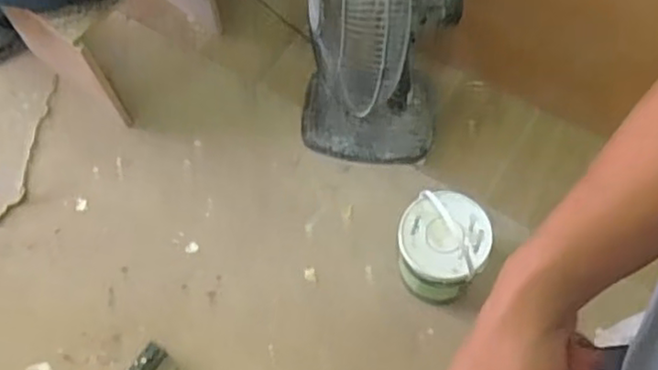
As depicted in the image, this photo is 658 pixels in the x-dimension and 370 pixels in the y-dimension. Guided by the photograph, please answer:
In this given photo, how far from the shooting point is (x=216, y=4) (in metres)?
1.71

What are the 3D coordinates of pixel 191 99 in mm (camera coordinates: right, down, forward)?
(-335, -208, 1656)

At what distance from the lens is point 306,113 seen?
1604mm

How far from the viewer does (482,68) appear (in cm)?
146.9

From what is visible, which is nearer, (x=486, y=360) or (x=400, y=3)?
(x=486, y=360)

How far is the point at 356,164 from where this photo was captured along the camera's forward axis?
1.58 m

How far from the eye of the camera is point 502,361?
0.37 m

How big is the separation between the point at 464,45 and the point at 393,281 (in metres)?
0.53

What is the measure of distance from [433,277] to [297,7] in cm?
87.9

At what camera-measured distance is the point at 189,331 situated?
4.714 feet

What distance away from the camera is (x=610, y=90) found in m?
1.47

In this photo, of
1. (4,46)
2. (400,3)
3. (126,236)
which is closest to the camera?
(400,3)

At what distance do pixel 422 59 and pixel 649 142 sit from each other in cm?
138.0

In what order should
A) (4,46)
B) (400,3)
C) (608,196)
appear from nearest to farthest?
(608,196), (400,3), (4,46)

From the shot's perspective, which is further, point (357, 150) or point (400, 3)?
point (357, 150)

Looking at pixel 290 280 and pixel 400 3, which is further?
pixel 290 280

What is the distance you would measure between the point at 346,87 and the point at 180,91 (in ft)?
1.97

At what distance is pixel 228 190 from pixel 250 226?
0.10 metres

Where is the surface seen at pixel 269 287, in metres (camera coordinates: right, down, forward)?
(-0.128, 0.222, 1.470)

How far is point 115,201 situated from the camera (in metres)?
1.58

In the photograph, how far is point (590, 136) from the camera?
156.8 cm

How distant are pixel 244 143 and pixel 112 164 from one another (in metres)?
0.31

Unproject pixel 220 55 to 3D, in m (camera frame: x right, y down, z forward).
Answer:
(-0.272, -0.325, 1.708)
